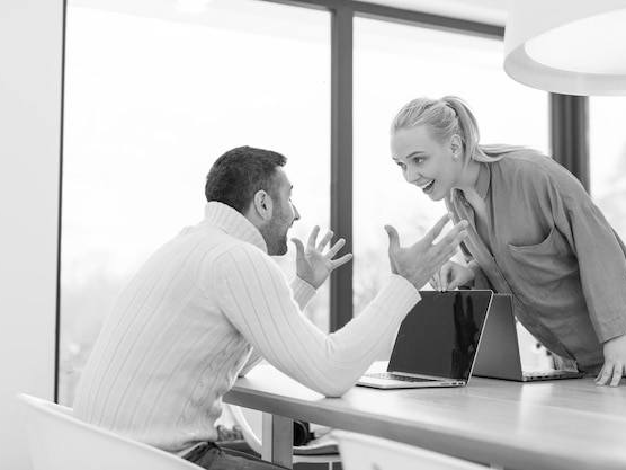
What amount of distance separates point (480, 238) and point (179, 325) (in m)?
0.91

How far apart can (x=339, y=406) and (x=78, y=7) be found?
2576 millimetres

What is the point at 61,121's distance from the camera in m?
3.34

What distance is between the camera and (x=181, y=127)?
3.65 m

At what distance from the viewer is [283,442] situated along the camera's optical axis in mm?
2088

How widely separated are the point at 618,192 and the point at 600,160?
209 mm

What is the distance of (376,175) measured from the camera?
4.04 metres

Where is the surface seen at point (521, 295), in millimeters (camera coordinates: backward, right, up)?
(-2097, 521, -152)

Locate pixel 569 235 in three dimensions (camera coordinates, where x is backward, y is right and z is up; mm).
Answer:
(-1977, 603, 0)

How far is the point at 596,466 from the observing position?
1.01 metres

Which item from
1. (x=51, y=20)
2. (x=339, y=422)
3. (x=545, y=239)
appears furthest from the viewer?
(x=51, y=20)

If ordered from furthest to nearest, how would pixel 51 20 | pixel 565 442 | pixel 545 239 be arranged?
pixel 51 20
pixel 545 239
pixel 565 442

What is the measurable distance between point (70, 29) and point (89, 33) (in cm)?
8

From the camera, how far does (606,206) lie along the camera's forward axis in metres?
4.43

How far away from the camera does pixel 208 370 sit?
1.63m

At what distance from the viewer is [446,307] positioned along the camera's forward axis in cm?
203

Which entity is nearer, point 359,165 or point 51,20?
point 51,20

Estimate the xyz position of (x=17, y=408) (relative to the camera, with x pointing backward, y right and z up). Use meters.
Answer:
(-3.21, -1.12, -0.66)

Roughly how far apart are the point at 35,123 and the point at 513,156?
6.58 ft

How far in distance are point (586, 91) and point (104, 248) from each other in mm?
2369

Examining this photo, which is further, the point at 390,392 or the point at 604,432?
the point at 390,392

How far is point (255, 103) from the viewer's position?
381 cm
